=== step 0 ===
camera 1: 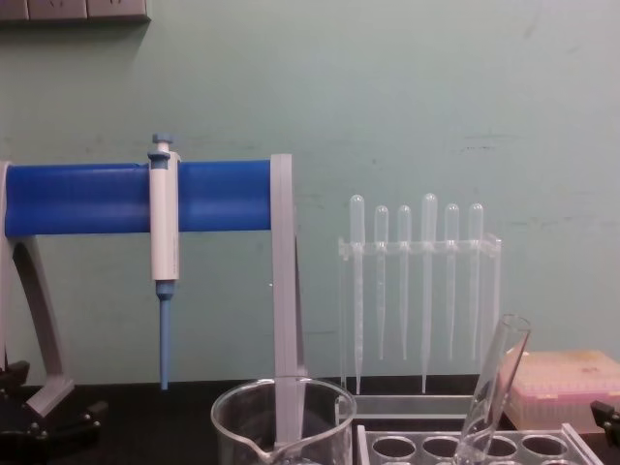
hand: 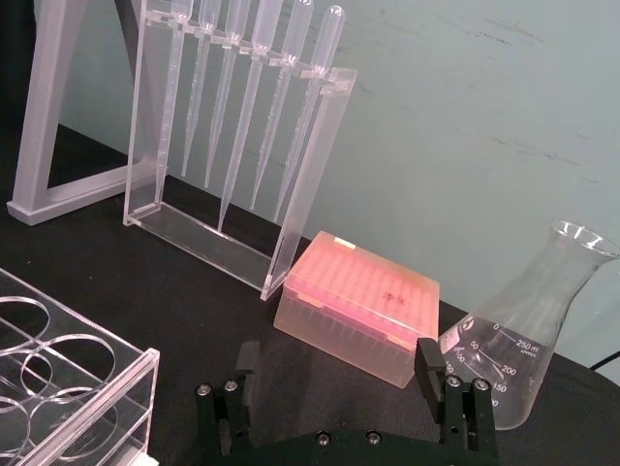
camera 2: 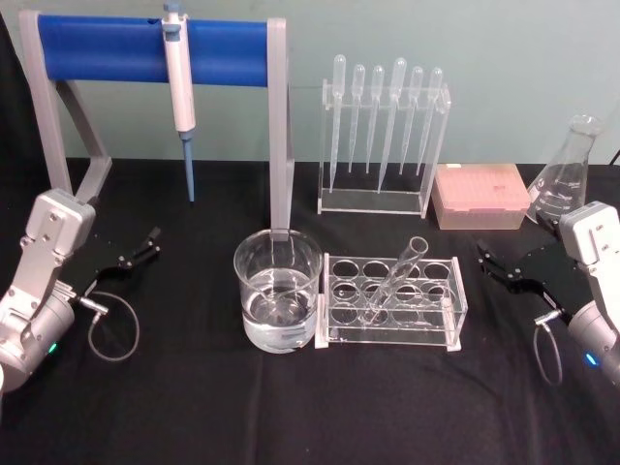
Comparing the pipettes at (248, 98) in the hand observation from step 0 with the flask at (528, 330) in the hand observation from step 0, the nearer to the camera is the flask.
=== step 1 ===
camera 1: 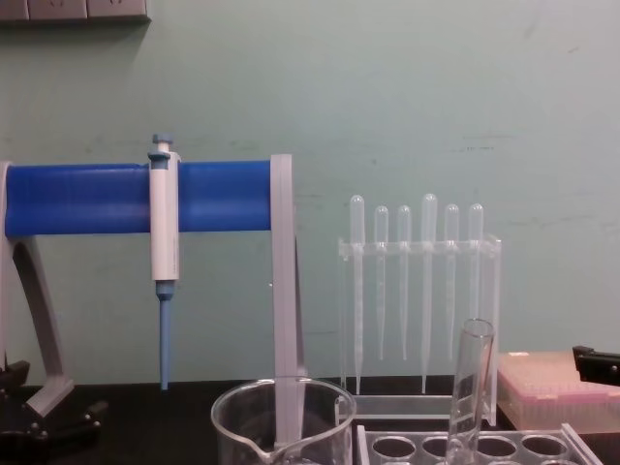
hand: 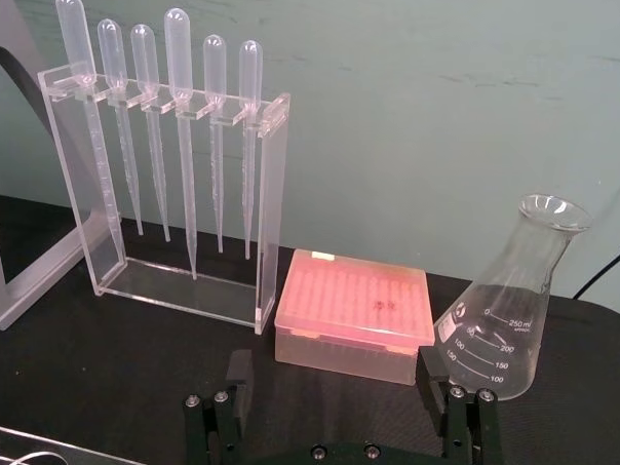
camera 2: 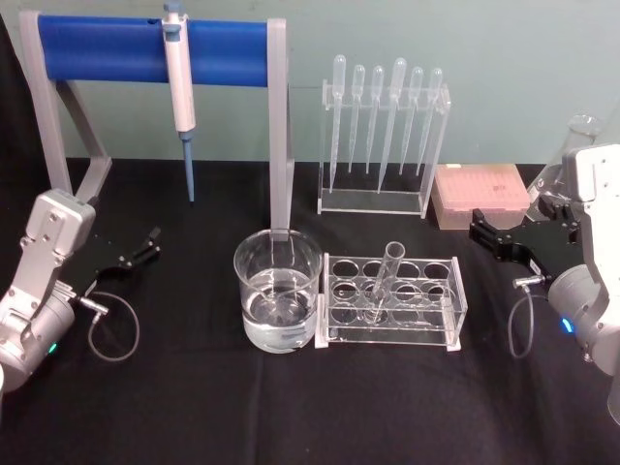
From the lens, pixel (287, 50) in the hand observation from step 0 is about 0.250 metres away.
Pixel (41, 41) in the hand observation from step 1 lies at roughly 0.660 metres from the camera.
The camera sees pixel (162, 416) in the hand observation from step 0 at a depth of 0.219 metres.
